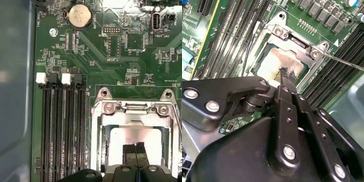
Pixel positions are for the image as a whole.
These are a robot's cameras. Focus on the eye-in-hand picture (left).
Euclidean distance the coin battery at (81,16) to the silvery cpu cover at (131,108) (centimeters) = 8.9
width (the coin battery at (81,16)) (centimeters) = 2.0
